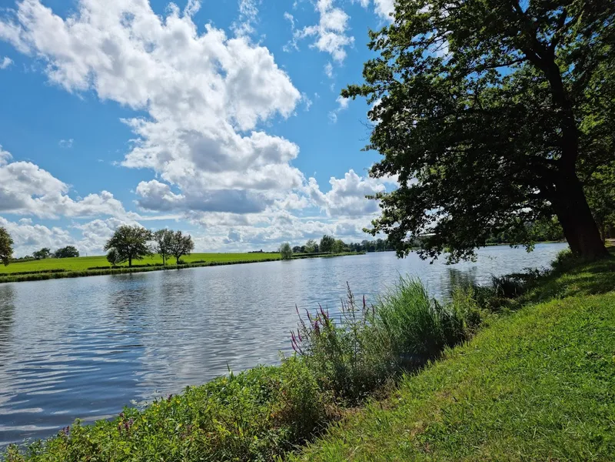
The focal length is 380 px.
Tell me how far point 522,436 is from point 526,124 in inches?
599

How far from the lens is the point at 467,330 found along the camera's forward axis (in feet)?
36.2

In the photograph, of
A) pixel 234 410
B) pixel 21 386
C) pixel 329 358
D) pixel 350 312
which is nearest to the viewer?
pixel 234 410

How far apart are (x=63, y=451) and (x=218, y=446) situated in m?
2.12

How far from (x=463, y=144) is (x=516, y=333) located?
35.5ft

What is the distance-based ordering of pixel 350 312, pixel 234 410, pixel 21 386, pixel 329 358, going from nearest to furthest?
pixel 234 410 → pixel 329 358 → pixel 350 312 → pixel 21 386

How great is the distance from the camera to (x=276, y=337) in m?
17.2

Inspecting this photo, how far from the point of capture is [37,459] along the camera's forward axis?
5484mm

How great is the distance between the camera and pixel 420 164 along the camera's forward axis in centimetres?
1689

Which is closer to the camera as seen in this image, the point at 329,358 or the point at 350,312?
the point at 329,358

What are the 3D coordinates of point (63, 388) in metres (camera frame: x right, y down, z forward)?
(-8.00, 5.15, 12.39)

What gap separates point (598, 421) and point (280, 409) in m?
4.69

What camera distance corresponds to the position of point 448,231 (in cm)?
1847

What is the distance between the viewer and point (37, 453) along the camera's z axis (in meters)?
6.09

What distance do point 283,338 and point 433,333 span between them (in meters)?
8.24

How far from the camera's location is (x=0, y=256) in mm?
71375

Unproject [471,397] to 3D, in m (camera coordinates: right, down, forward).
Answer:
(2.39, 2.42, 5.50)

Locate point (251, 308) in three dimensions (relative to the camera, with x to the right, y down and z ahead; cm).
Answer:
(-400, 554, 2711)

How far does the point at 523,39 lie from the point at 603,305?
12020mm

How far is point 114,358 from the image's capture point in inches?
620

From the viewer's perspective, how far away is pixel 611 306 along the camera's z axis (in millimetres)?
8289

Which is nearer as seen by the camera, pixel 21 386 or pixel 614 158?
pixel 21 386

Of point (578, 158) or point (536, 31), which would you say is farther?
point (578, 158)
